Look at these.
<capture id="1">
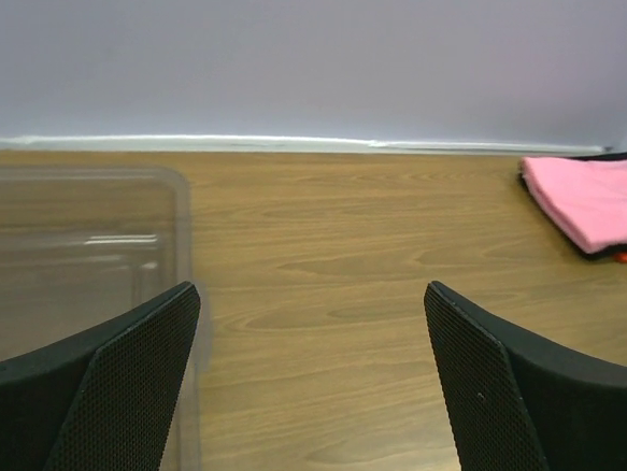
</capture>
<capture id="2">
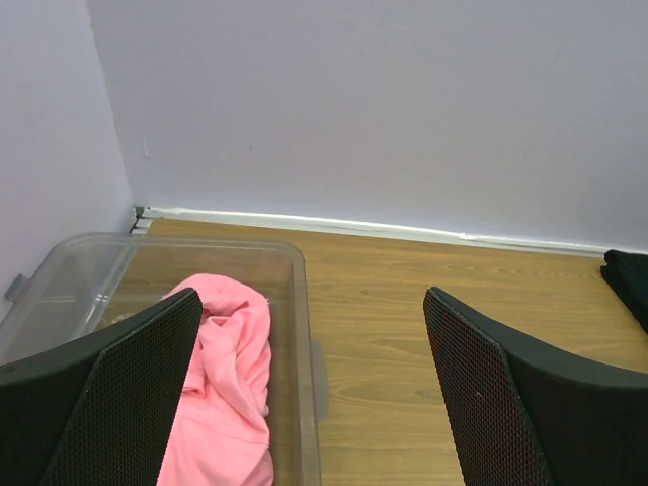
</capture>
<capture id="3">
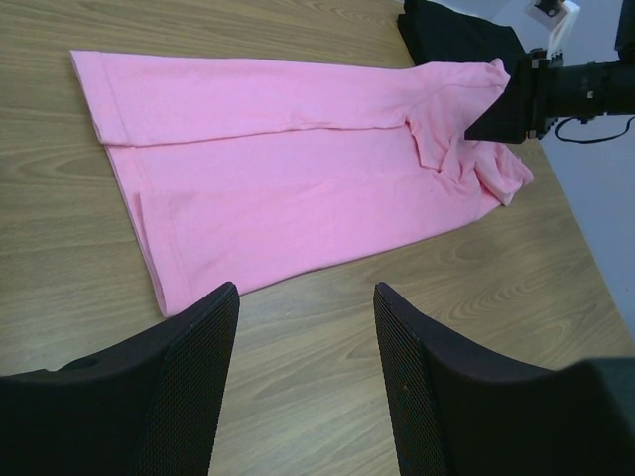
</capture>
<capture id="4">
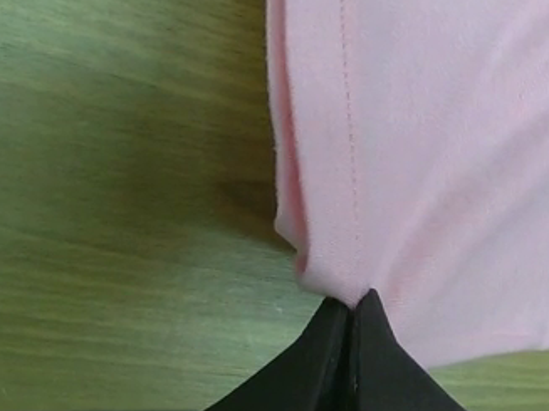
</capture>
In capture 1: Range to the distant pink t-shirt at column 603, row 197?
~25.0 in
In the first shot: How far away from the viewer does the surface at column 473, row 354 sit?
~3.9 in
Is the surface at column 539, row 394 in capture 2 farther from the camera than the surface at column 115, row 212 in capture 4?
no
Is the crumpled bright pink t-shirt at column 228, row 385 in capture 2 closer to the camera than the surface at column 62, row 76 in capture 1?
yes
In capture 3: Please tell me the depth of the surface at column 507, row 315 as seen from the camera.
~20.4 in
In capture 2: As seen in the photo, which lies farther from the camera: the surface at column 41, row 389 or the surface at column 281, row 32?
the surface at column 281, row 32
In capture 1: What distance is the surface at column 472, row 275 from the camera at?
~22.2 in
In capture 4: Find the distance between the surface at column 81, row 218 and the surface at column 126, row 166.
~0.7 in
